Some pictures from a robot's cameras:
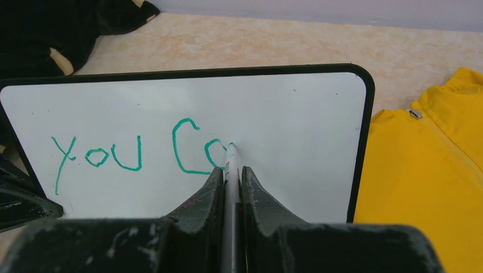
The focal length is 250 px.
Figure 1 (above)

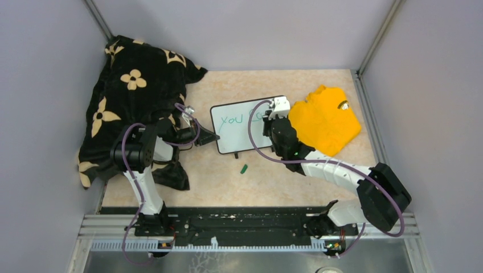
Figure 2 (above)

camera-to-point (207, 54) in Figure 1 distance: 46.6 centimeters
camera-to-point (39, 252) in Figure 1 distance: 3.2 centimeters
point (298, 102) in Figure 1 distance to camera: 18.1 centimeters
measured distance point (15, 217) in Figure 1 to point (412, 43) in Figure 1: 62.5 centimeters
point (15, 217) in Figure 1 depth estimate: 23.9 centimeters
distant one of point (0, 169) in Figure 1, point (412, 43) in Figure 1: point (412, 43) in Figure 1
